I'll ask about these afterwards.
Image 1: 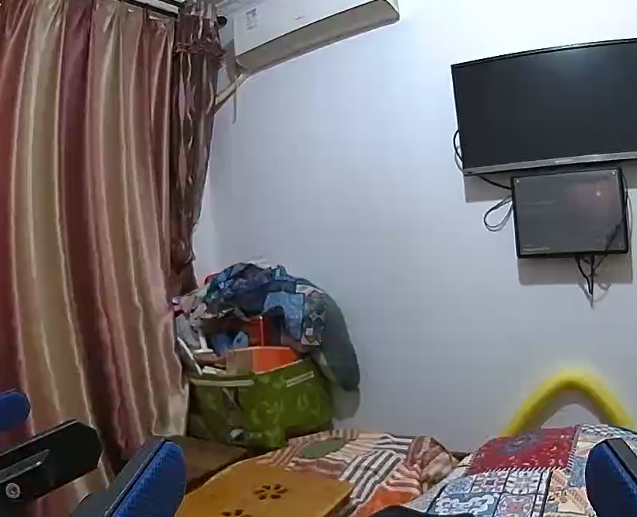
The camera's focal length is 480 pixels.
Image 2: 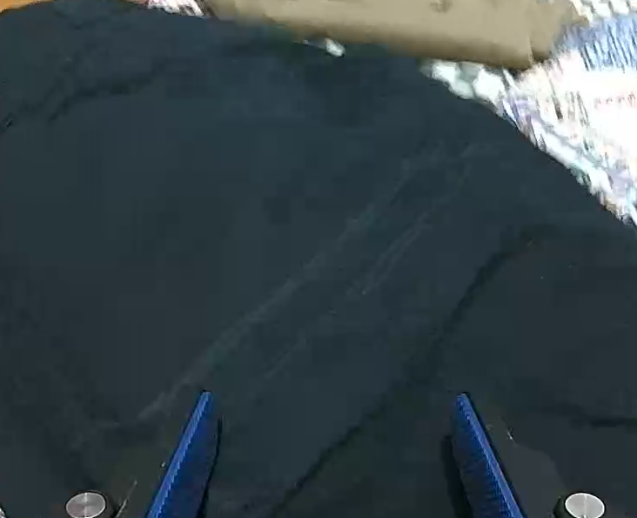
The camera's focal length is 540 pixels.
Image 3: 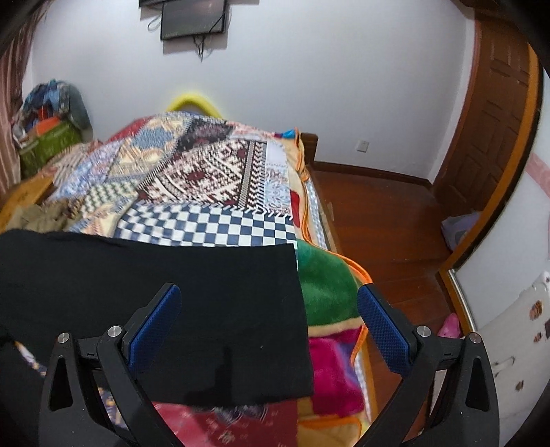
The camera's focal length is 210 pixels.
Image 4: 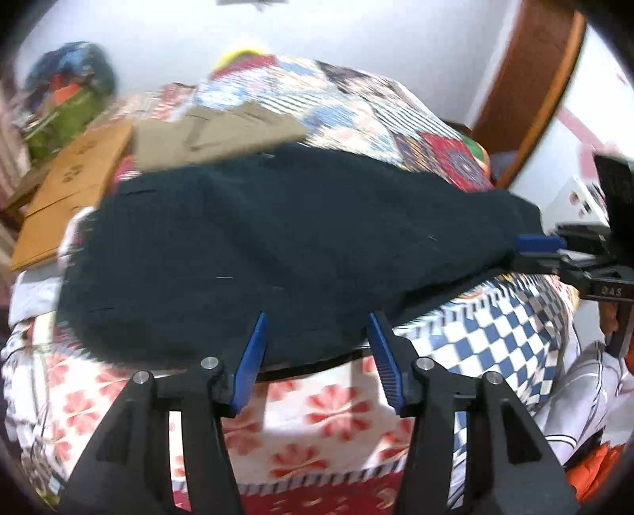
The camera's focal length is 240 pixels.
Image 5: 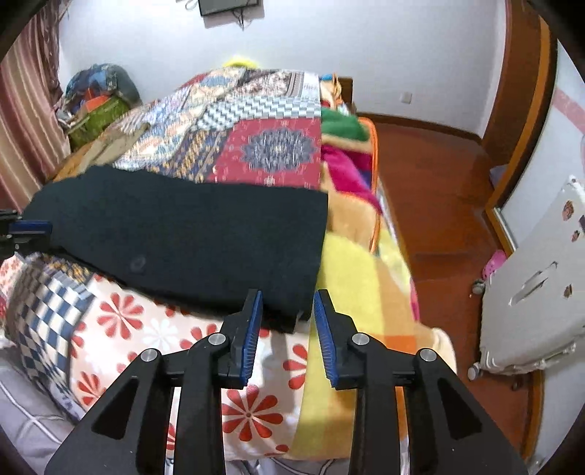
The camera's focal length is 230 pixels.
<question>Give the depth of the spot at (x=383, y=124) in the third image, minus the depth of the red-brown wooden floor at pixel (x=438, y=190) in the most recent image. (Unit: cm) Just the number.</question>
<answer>33</answer>
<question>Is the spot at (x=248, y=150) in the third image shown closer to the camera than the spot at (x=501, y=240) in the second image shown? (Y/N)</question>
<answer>N</answer>
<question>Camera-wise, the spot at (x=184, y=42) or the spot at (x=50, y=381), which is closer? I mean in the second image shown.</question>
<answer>spot at (x=50, y=381)</answer>
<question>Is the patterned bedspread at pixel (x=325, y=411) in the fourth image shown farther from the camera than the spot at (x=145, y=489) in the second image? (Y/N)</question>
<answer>Y</answer>
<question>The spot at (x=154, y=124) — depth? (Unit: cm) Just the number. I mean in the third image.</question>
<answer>56</answer>
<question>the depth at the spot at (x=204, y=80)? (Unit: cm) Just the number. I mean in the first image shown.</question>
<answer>237</answer>
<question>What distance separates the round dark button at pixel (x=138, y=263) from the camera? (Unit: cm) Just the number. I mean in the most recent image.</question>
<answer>17</answer>
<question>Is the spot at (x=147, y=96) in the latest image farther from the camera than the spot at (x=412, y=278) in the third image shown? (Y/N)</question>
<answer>Y</answer>
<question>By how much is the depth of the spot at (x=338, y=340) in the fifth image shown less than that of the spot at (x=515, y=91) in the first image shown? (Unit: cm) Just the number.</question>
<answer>146</answer>
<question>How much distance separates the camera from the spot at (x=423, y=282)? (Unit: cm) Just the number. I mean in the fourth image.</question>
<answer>17</answer>
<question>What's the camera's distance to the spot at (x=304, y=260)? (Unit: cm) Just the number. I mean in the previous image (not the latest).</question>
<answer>19</answer>
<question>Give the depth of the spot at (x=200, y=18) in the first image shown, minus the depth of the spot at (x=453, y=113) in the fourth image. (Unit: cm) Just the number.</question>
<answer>51</answer>
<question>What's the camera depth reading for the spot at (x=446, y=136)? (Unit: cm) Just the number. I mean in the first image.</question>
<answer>177</answer>
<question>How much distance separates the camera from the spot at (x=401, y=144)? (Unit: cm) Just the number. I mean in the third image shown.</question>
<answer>149</answer>
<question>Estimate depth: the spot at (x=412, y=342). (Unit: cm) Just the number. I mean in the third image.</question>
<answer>6</answer>
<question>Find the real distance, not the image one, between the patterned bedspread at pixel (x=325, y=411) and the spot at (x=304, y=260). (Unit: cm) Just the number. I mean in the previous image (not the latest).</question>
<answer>11</answer>
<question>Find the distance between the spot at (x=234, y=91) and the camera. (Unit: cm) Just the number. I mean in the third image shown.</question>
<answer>118</answer>
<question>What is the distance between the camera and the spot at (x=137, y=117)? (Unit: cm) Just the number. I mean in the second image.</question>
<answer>23</answer>
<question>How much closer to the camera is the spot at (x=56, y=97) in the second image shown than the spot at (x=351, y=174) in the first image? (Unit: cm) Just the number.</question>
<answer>178</answer>
